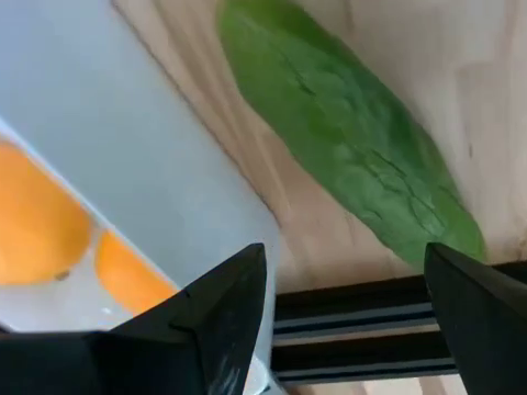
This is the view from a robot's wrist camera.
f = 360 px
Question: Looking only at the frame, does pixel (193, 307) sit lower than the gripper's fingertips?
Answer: yes

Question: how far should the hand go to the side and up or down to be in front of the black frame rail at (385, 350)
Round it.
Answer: right: 1 inch, then down: 5 inches

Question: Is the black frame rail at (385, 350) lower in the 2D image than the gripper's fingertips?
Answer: yes

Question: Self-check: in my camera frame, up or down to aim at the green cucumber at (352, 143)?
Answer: up

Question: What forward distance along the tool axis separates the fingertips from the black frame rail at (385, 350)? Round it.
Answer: 4 inches

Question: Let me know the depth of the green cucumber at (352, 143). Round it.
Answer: 5 inches

